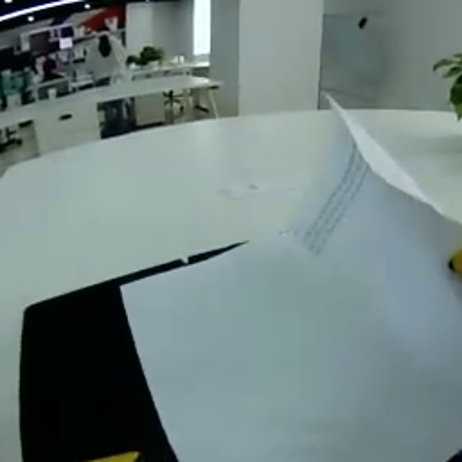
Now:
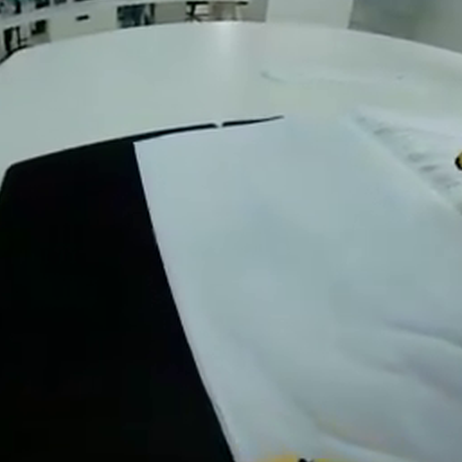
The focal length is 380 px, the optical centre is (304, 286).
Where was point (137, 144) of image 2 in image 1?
[123, 288]
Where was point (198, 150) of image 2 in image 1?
[171, 288]
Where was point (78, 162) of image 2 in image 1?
[80, 304]
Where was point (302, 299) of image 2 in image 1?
[247, 409]
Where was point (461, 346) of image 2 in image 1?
[364, 430]
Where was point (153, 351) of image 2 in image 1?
[151, 452]
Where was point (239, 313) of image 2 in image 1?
[205, 423]
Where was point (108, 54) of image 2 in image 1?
[95, 172]
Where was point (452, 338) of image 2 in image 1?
[357, 426]
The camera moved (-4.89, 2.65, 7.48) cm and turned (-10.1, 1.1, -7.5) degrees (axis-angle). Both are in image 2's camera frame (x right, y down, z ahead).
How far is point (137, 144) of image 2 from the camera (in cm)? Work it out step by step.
Same point in image 1: (123, 288)
Lens distortion: too large to triangulate
Depth by eye: about 26.0 cm
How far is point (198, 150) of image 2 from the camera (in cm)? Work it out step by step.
Same point in image 1: (171, 288)
Lens distortion: too large to triangulate
Depth by eye: about 26.1 cm
